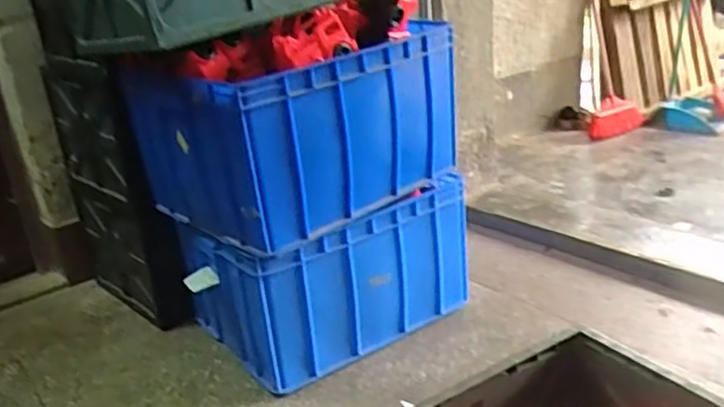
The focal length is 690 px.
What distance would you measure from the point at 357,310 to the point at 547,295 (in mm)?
590

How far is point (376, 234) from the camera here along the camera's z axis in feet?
5.109

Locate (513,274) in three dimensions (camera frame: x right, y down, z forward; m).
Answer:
(0.445, 0.210, 2.030)

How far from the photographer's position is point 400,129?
1.491 meters

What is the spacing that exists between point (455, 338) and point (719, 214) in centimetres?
125.4

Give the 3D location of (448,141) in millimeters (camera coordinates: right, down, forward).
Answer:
(204, -147, 1635)

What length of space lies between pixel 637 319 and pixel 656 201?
1021mm

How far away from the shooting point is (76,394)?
1.691 meters

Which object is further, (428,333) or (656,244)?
(656,244)

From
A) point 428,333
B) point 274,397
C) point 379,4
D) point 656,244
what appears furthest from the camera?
point 656,244

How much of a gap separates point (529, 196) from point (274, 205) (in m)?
1.375

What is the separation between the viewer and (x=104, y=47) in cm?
135.9

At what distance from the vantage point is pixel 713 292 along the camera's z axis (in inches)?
69.70

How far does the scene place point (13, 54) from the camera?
5.905 feet

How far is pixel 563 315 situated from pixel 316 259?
27.73 inches

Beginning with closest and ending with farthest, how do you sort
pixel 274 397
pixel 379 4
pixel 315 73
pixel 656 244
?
pixel 315 73, pixel 379 4, pixel 274 397, pixel 656 244

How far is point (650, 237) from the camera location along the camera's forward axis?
211.8 centimetres

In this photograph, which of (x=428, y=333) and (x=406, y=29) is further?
(x=428, y=333)

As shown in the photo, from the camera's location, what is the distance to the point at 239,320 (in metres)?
1.611

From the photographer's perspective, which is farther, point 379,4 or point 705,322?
point 705,322

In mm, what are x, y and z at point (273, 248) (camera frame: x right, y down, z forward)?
(-178, 90, 1372)

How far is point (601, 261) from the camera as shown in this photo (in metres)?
2.029

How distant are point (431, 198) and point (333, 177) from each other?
0.346 meters
